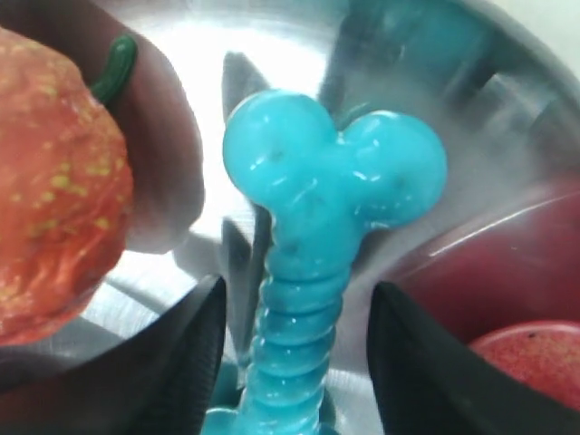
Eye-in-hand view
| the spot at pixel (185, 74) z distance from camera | 12.7cm |
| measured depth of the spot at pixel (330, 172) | 11.0cm |
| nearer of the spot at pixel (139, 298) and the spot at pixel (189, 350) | The spot at pixel (189, 350) |
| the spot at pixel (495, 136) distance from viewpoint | 12.8cm |
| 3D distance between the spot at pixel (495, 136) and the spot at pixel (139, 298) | 12.0cm |
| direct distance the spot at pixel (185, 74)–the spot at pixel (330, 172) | 5.2cm |
